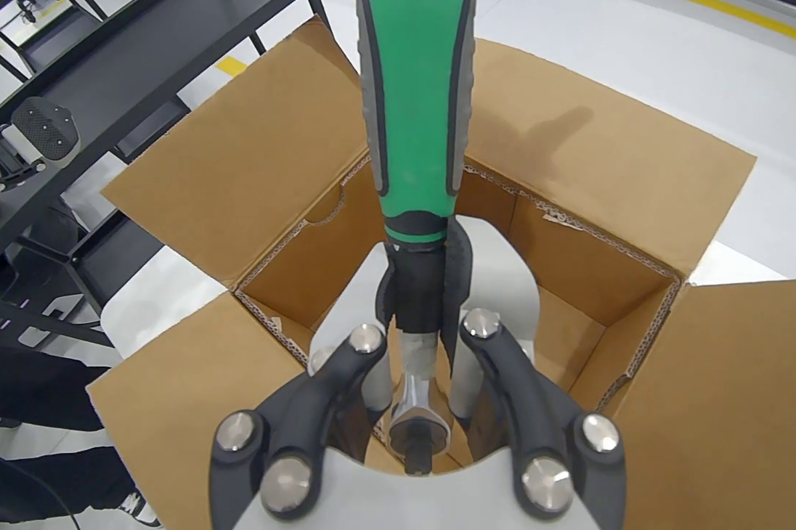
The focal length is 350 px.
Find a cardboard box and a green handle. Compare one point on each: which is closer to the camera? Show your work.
Cardboard box: pixel (736, 404), depth ≈ 17.7 cm
Green handle: pixel (413, 12), depth ≈ 7.7 cm
Compare the depths: 7.7 < 17.7
Closer: green handle
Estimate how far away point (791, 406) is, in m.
0.155
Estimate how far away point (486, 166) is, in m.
0.334
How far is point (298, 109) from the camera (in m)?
0.316
